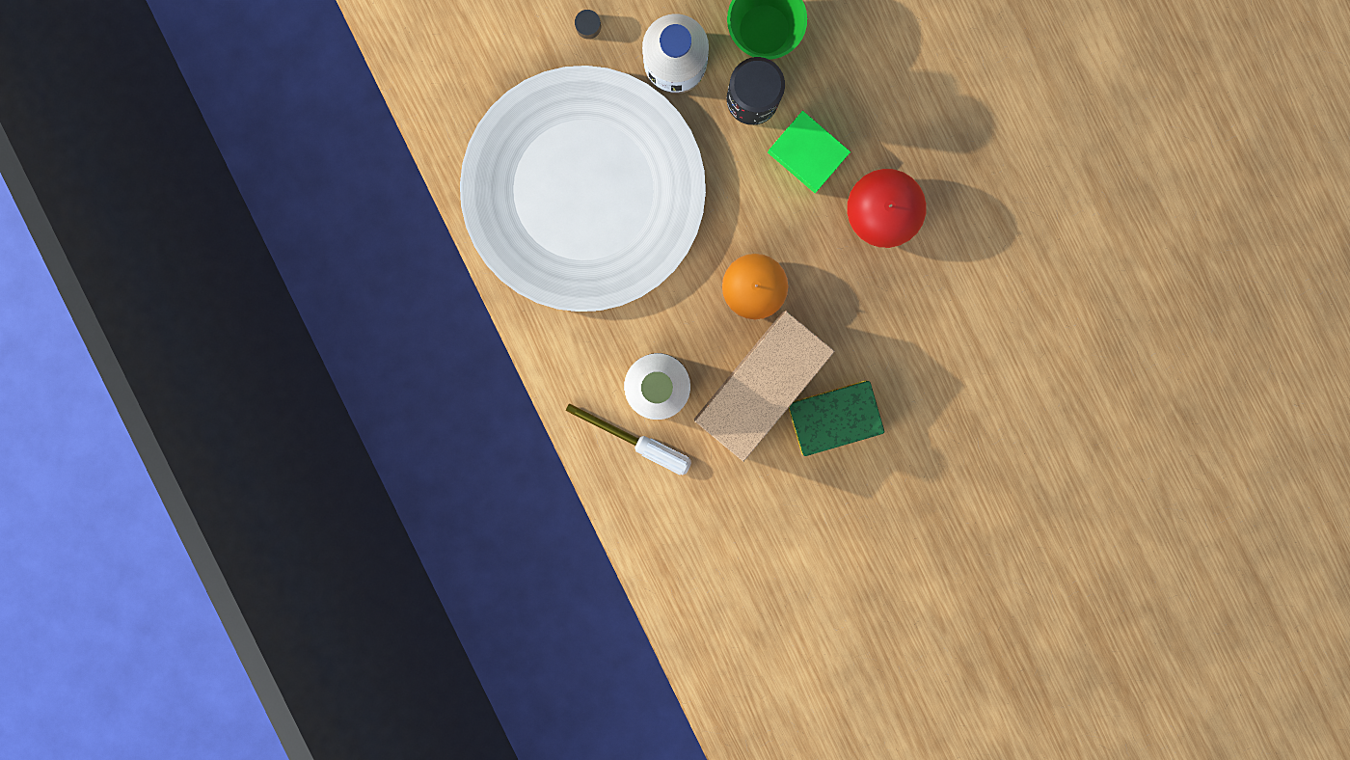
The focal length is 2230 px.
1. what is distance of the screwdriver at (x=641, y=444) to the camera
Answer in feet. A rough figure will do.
The z-distance from the camera to the screwdriver at (x=641, y=444) is 7 feet.
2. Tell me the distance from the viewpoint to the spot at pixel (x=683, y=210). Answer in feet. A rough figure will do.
The spot at pixel (x=683, y=210) lies at roughly 7 feet from the camera.
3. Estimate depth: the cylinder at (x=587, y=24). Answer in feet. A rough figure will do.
The camera is separated from the cylinder at (x=587, y=24) by 7 feet.
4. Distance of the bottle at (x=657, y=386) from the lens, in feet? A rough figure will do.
In camera coordinates, the bottle at (x=657, y=386) has a depth of 7 feet.
